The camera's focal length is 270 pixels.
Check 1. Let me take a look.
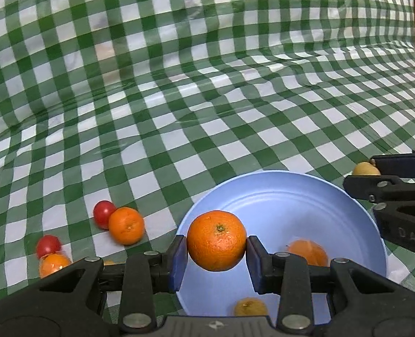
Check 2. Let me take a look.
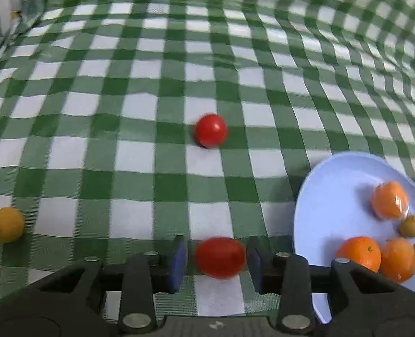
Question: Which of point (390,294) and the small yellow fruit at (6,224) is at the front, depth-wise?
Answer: Point (390,294)

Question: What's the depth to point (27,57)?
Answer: 27.1 centimeters

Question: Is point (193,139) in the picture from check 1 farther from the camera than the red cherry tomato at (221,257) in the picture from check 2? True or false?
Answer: True

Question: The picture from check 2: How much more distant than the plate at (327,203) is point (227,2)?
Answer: 17.6 centimeters

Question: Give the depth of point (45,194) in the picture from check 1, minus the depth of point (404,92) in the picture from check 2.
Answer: -7.5 centimeters

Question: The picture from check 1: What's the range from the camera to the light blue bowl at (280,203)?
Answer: 28.4 centimeters

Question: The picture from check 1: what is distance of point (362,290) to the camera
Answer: 7.5 centimeters

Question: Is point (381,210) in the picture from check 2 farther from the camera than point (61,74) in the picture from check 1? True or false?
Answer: False

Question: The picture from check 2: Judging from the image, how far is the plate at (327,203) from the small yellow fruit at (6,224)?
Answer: 26.3 centimeters

